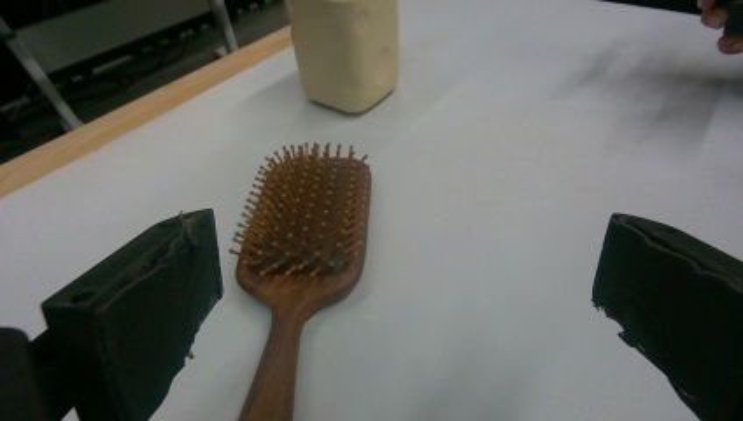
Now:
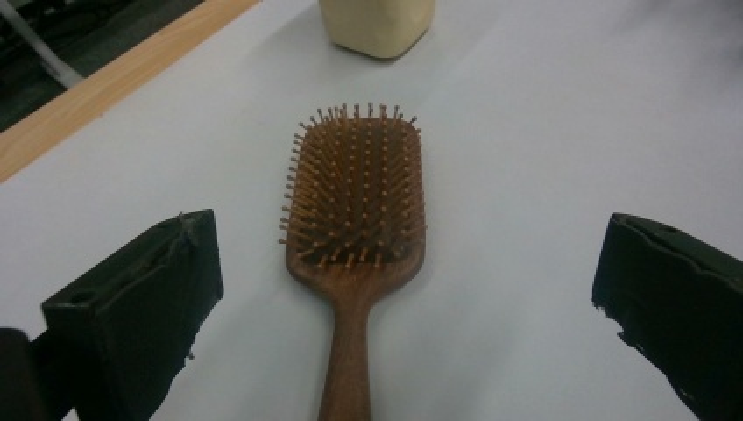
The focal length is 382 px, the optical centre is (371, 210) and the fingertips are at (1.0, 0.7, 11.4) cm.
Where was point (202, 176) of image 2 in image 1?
[174, 200]
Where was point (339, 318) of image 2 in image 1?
[275, 321]
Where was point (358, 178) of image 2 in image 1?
[305, 198]
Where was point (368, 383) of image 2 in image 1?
[294, 382]
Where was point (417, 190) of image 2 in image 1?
[360, 212]
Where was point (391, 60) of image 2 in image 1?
[358, 114]
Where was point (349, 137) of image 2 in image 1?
[303, 167]
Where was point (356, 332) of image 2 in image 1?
[289, 334]
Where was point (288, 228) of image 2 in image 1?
[242, 243]
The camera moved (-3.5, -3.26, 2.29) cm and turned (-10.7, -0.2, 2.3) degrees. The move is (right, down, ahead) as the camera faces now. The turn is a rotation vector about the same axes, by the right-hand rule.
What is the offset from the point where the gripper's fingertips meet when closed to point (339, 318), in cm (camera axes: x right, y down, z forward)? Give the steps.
Match in image 1: (275, 321)
Lens distortion: small
Corrected for the turn = (275, 321) rotated by (10.7, 0.2, -2.3) degrees = (283, 250)
Parallax in y = 250 - 318 = -68 px
Pixels from centre = 250 - 210 = 40 px
Depth = (focal length · move down - pixels from centre · move ahead) / parallax = (382 · (-3.26) - 40 · 2.29) / (-68) = (-1245.32 - 91.6) / (-68) = -1336.92 / (-68) = 19.7 cm
Right of the camera = (x - centre x) · depth / focal length = (339 - 371) · 19.7 / 382 = -1.7 cm
Down from the camera = (y - centre y) · depth / focal length = (318 - 210) · 19.7 / 382 = 5.6 cm
From the fingertips = (right, down, depth) - fingertips = (-1.7, 5.6, 19.7) - (1.0, 0.7, 11.4) = (-2.7, 4.9, 8.3) cm
If I closed now, would that point be between the fingertips? no
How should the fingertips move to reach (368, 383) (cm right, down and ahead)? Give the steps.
Match in image 1: (294, 382)
Lens distortion: small
Corrected for the turn = (294, 382) rotated by (10.7, 0.2, -2.3) degrees = (305, 305)
Parallax in y = 305 - 383 = -78 px
Pixels from centre = 305 - 210 = 95 px
Depth = (focal length · move down - pixels from centre · move ahead) / parallax = (382 · (-3.26) - 95 · 2.29) / (-78) = (-1245.32 - 217.55) / (-78) = -1462.87 / (-78) = 18.8 cm
Right of the camera = (x - centre x) · depth / focal length = (368 - 371) · 18.8 / 382 = -0.1 cm
Down from the camera = (y - centre y) · depth / focal length = (383 - 210) · 18.8 / 382 = 8.5 cm
From the fingertips = (right, down, depth) - fingertips = (-0.1, 8.5, 18.8) - (1.0, 0.7, 11.4) = (-1.1, 7.8, 7.4) cm
If I closed now, would that point be between the fingertips? no
